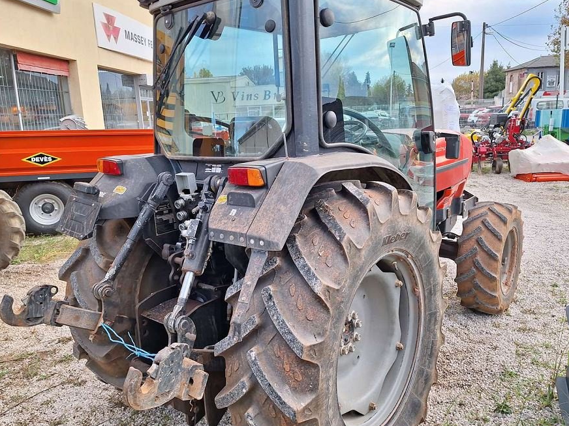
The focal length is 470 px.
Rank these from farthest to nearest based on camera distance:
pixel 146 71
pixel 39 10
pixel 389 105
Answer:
pixel 146 71 → pixel 39 10 → pixel 389 105

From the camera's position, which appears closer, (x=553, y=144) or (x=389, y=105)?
(x=389, y=105)

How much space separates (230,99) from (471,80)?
67789 mm

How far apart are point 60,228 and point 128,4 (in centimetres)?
1381

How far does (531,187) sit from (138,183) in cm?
994

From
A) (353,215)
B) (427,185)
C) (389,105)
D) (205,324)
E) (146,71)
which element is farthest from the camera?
(146,71)

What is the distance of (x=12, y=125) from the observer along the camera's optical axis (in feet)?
33.1

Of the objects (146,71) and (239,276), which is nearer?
(239,276)

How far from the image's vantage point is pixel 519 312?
156 inches

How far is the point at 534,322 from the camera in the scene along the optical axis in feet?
12.4

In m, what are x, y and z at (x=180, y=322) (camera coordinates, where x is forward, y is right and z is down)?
(1.87, -0.42, 0.44)

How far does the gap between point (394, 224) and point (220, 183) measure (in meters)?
0.81

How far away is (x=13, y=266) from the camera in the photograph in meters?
5.70

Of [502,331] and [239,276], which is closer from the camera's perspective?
[239,276]

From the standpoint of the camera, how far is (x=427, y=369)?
2426mm

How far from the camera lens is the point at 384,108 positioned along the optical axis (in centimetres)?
274

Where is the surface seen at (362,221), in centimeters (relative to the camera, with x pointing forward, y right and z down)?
(190, 32, 3)

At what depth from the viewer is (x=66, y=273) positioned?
263cm

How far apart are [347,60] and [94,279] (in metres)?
1.77

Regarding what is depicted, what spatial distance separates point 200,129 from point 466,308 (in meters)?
2.81

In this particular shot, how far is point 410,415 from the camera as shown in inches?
91.1

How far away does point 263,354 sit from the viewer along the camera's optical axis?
1.69m

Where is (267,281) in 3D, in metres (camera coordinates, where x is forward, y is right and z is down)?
(1.77, -0.07, 0.26)
